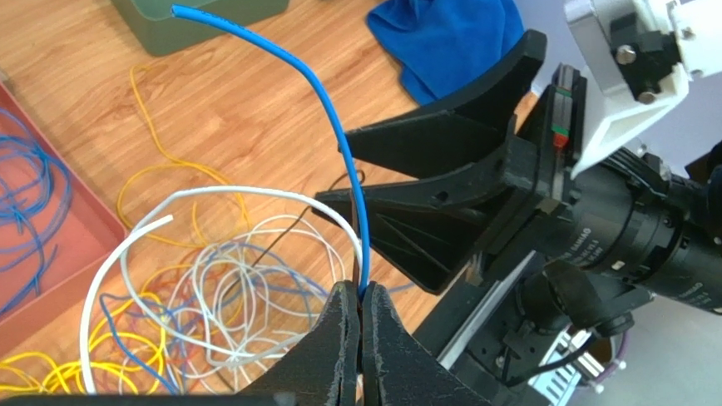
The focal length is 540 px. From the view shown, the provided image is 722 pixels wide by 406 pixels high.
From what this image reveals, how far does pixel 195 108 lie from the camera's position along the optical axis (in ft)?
1.85

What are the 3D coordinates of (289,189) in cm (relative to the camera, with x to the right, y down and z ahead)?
(-7.4, -1.4, 55.7)

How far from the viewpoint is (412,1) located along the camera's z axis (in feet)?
2.17

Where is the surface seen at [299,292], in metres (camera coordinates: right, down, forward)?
(-0.058, 0.086, 0.513)

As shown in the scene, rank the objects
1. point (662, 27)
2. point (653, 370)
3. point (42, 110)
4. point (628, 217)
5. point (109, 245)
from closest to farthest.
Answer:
point (662, 27) → point (628, 217) → point (109, 245) → point (42, 110) → point (653, 370)

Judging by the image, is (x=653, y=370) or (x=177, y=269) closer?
(x=177, y=269)

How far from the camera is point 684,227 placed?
0.23 meters

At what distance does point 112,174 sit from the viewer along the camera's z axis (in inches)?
20.10

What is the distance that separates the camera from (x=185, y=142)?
1.789 feet

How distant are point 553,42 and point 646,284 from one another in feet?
1.73

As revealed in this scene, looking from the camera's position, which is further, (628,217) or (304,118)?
(304,118)

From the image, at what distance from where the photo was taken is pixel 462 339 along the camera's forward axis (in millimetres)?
546

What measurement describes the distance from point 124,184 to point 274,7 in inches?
10.48

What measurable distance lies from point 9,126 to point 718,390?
79.5 cm

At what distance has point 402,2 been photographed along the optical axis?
67.5 cm

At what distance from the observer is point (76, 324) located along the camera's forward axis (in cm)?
44.8

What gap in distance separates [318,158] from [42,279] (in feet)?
0.93

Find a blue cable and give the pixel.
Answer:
(324,101)
